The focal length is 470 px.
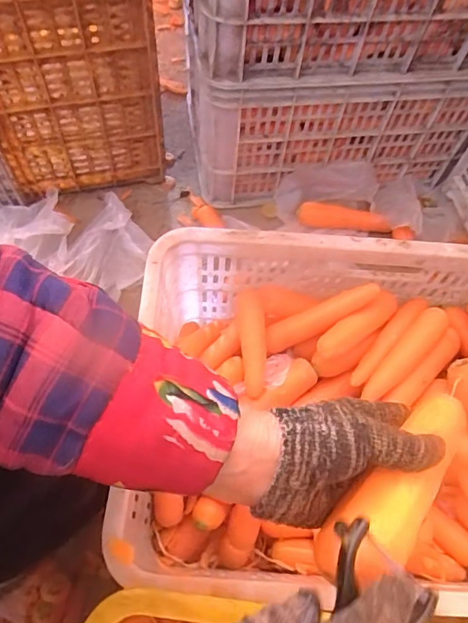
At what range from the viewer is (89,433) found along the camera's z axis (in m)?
0.250

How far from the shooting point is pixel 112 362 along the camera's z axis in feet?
0.835

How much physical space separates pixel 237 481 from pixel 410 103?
0.713 m

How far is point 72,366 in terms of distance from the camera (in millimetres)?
244

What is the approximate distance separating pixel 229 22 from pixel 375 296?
0.385 metres

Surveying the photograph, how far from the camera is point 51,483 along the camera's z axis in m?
0.606

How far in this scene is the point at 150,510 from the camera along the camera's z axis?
0.536 meters

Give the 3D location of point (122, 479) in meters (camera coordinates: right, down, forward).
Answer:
(-0.062, 0.094, 0.264)

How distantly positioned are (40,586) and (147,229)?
0.594 m

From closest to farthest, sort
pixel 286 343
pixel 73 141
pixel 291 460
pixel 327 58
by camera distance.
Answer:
pixel 291 460 < pixel 286 343 < pixel 327 58 < pixel 73 141

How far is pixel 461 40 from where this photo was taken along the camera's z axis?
692 millimetres

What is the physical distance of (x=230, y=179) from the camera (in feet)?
2.830

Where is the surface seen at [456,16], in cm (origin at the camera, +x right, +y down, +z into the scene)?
(30.7, -40.7, 65.4)

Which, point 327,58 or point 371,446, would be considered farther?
point 327,58

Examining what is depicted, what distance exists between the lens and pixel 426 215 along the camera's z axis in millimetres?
937

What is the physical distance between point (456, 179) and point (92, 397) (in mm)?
876

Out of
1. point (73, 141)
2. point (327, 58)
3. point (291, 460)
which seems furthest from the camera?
point (73, 141)

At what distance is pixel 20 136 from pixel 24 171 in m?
0.074

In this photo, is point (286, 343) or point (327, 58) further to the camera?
point (327, 58)

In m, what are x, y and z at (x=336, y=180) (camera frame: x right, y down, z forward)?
(0.189, -0.242, 0.873)

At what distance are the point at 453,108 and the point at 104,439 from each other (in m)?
0.805

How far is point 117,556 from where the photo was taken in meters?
0.382

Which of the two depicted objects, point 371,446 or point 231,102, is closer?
point 371,446
